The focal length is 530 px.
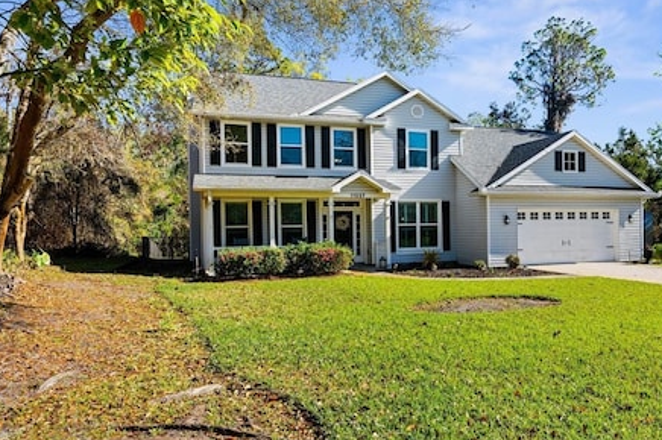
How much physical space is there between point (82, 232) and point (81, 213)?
955 mm

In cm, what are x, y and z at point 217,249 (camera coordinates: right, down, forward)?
(-332, 89, 1642)

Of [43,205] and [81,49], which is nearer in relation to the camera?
[81,49]

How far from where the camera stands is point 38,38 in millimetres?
3723

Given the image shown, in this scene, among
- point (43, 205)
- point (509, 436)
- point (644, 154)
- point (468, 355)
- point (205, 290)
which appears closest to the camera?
point (509, 436)

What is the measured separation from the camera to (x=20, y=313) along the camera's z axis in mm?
9348

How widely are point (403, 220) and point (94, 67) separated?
16.2 meters

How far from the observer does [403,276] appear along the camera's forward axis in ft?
52.0

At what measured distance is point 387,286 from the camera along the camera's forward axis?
517 inches

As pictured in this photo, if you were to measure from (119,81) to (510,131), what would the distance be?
21.7 m

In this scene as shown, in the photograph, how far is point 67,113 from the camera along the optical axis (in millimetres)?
11864

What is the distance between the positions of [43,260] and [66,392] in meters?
12.8

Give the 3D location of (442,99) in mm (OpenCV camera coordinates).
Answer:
(4270, -4584, 19984)

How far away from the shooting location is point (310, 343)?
7.05m

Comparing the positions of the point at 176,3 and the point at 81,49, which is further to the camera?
the point at 81,49

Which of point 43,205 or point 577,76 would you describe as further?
point 577,76

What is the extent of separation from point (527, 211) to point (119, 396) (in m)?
16.9

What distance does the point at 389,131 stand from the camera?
19.6 meters

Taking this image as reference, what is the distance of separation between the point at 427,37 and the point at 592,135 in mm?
31413

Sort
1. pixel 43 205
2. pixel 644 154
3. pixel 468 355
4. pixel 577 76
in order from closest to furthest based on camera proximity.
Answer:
1. pixel 468 355
2. pixel 43 205
3. pixel 644 154
4. pixel 577 76

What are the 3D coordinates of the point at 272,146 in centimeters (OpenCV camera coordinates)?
(-192, -249, 1847)

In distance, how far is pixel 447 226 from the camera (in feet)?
66.4

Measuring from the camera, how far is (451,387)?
4.98 metres
